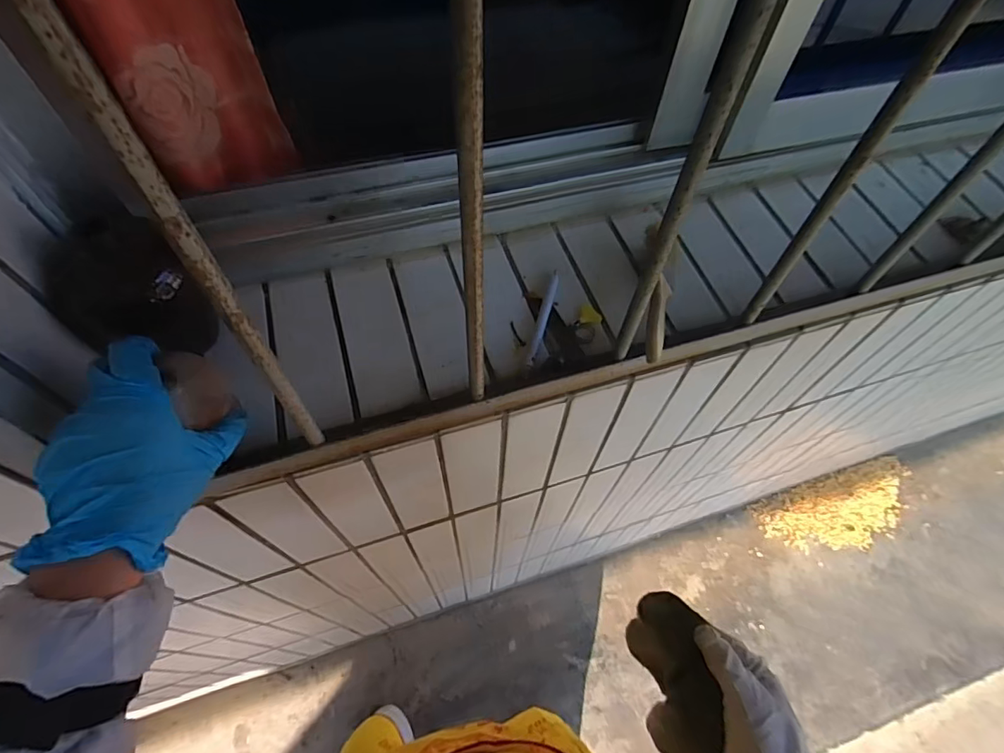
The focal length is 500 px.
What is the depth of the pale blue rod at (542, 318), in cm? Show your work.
Edge pixels: (556, 271), (530, 367)
True span ~ 10.0 cm
Span in the image = sqrt((556 - 530)**2 + (367 - 271)**2) = 99 px
Distance = focal length * true span / span in the image = 500 * 10.0 / 99 = 50.5 cm
